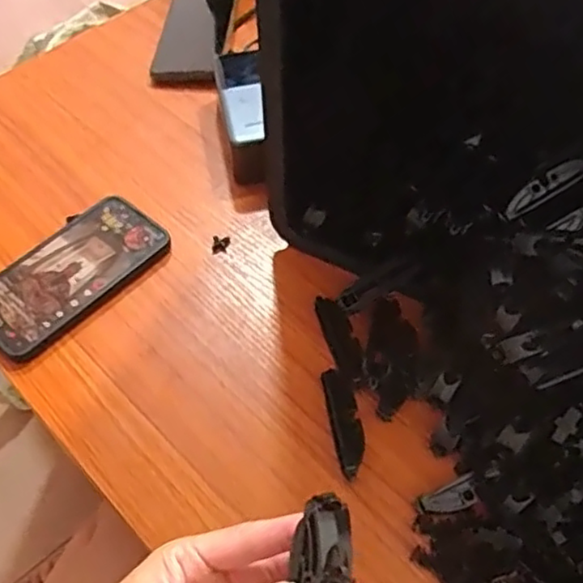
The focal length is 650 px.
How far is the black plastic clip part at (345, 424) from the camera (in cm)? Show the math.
Edge pixels: (330, 368), (354, 477)
Actual size: about 7.8 cm
Apparent size = sqrt((354 - 330)^2 + (477 - 368)^2) = 112 px
Depth = focal length * actual size / apparent size = 650 * 7.8 / 112 = 45.3 cm
